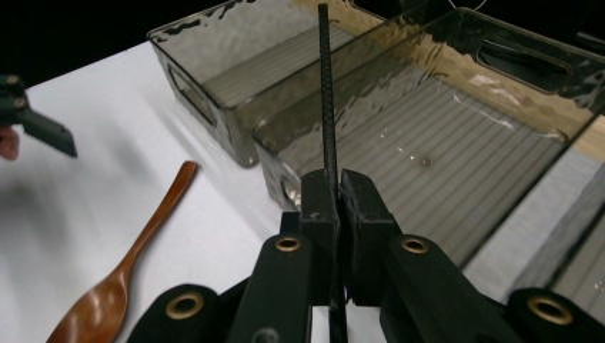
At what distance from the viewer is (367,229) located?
0.233 feet

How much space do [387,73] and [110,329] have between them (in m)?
0.300

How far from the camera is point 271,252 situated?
0.066 meters

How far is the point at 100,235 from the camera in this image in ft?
0.860

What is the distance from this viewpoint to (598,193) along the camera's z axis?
25.5cm

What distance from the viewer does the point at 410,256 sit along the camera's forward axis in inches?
2.55

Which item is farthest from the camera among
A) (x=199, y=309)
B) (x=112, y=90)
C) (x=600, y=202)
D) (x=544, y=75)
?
(x=112, y=90)

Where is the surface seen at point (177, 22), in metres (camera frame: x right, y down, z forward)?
(-0.129, -0.155, 0.320)

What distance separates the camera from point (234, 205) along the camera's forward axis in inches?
10.67

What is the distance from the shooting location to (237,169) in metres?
0.295

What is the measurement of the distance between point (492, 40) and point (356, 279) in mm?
327

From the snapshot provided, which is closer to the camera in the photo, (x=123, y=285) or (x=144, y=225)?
(x=123, y=285)

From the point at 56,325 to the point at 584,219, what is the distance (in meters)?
0.404

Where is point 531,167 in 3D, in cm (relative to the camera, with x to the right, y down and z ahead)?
(20.4, -0.3, 27.3)

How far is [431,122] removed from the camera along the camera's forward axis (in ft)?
1.037

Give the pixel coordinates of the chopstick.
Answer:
[327,107]

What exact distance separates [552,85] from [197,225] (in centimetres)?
34.2

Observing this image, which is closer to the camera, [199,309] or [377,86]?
[199,309]
